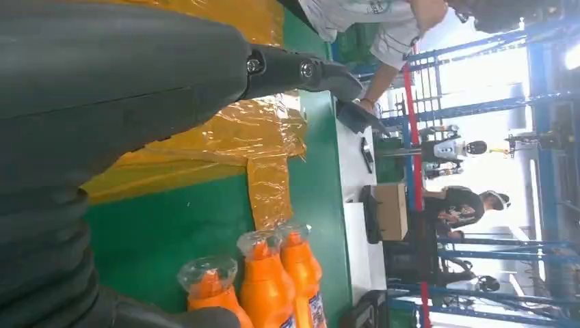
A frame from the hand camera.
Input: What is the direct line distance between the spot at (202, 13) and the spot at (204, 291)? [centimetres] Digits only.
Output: 32.9
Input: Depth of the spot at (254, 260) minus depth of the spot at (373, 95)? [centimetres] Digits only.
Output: -63.4
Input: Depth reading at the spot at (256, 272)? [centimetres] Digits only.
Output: 37.8
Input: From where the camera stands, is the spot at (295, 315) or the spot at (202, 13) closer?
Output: spot at (202, 13)
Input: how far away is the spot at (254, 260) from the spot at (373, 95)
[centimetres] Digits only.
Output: 80.2
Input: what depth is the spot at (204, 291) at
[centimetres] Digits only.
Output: 29.2
